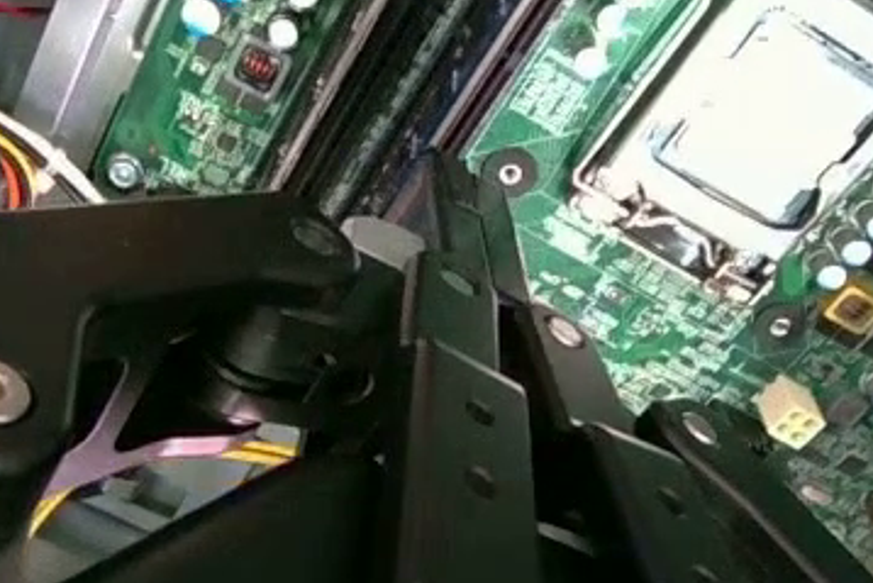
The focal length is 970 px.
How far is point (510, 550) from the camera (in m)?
0.078
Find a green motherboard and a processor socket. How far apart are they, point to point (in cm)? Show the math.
Green motherboard: pixel (820, 150), depth ≈ 19.7 cm
Processor socket: pixel (786, 79), depth ≈ 19.0 cm
Offset across the image ≈ 1.6 cm
Depth offset = 19.7 - 19.0 = 0.7 cm
Distance = sqrt(offset across the image^2 + depth offset^2) = sqrt(1.6^2 + 0.7^2) = 1.7 cm
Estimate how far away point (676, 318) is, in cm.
22.7
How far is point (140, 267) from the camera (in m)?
0.097
